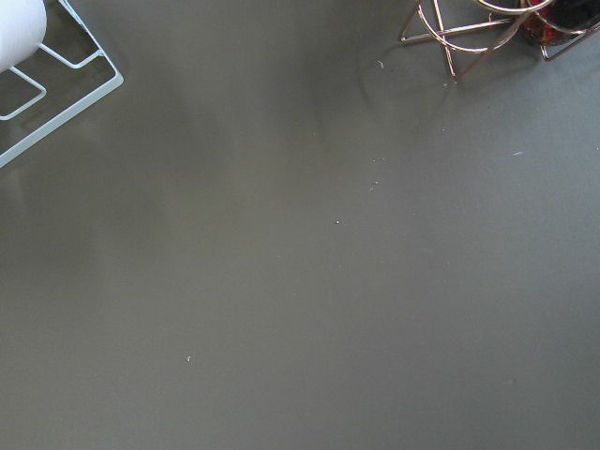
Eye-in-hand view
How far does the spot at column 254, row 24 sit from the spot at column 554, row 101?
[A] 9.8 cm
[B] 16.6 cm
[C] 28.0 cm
C
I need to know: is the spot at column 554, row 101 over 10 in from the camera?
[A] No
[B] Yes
B
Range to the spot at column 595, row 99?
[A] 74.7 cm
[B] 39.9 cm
B
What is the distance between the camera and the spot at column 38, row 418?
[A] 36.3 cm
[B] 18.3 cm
A
